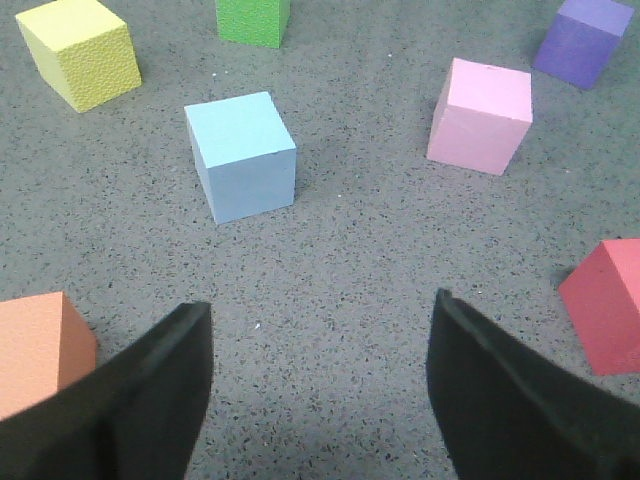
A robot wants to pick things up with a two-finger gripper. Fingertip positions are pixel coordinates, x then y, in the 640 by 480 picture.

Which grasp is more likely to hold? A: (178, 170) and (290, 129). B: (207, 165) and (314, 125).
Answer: A

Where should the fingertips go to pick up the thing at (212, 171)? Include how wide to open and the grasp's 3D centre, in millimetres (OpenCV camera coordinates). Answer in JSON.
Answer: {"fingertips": [[178, 156], [302, 158]], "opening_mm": 87, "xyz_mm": [-57, -43, 352]}

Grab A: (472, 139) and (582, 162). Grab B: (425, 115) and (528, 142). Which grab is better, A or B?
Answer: B

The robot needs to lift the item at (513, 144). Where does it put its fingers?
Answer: [[427, 100], [528, 132]]

